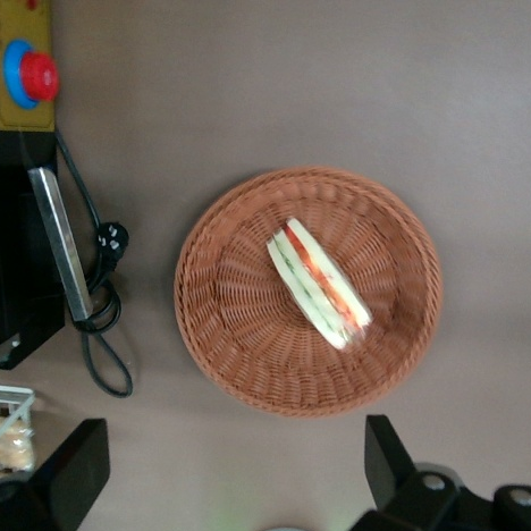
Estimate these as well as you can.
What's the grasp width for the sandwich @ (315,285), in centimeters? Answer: 5.5 cm
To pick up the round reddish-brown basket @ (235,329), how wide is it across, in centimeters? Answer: 29.1 cm
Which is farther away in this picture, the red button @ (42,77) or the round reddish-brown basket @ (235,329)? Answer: the round reddish-brown basket
